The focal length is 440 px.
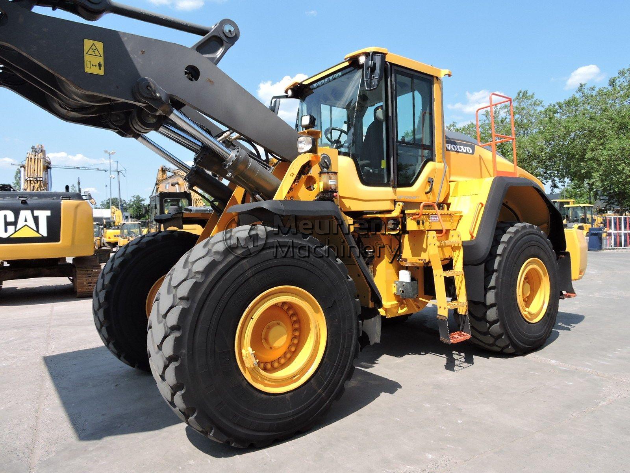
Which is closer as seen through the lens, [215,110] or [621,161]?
[215,110]

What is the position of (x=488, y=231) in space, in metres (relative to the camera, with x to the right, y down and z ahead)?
(1.70, -0.05, 4.34)

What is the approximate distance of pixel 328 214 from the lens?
3168 mm

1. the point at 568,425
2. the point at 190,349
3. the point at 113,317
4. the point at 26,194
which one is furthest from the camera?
the point at 26,194

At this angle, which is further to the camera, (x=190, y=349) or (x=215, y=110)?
(x=215, y=110)

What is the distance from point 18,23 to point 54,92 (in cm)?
60

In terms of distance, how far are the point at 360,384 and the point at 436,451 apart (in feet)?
3.81

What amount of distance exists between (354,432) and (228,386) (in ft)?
3.03

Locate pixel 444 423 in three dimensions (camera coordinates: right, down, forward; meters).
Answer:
(0.88, 1.27, 3.01)

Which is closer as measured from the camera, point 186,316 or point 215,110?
point 186,316

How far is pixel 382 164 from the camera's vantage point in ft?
13.6

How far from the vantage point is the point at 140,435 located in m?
2.91

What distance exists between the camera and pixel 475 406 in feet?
10.7

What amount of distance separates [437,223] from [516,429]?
6.28ft

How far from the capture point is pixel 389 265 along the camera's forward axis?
4.23m

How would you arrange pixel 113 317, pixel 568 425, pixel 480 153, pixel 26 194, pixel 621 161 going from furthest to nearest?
pixel 621 161 → pixel 26 194 → pixel 480 153 → pixel 113 317 → pixel 568 425

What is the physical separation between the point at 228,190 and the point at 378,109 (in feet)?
5.35

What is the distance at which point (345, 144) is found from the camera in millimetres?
4176

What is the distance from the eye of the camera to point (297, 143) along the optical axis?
3.57m

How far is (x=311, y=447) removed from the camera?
8.83ft

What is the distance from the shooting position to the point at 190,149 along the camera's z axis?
12.2ft

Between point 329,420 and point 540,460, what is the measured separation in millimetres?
1300

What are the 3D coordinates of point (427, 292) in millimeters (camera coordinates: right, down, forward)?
(1145, 566, 4484)
